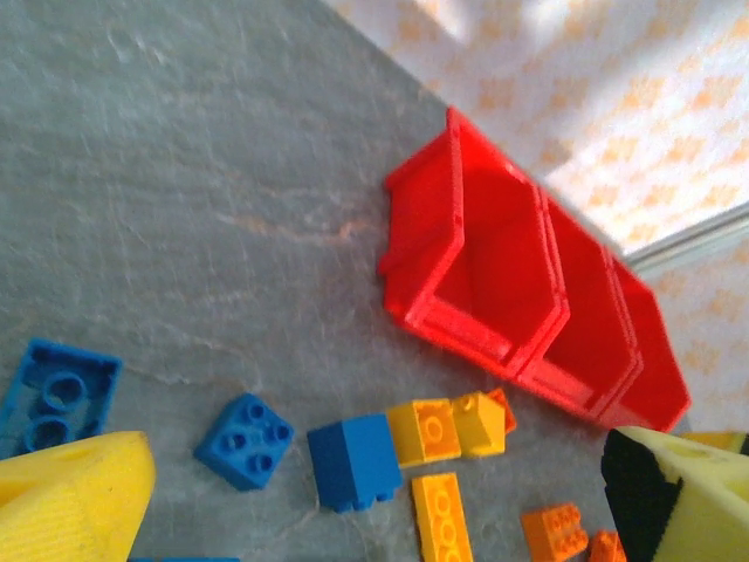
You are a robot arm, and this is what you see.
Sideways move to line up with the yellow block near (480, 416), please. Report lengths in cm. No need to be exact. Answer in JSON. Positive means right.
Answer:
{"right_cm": 7}
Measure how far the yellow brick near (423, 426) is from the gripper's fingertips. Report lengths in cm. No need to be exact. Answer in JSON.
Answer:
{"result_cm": 17}
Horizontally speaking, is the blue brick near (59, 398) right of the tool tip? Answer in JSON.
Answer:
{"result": false}
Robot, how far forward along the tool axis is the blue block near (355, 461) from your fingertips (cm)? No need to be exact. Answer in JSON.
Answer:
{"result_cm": 10}
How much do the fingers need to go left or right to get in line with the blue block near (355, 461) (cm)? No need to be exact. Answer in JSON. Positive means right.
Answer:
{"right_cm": -1}
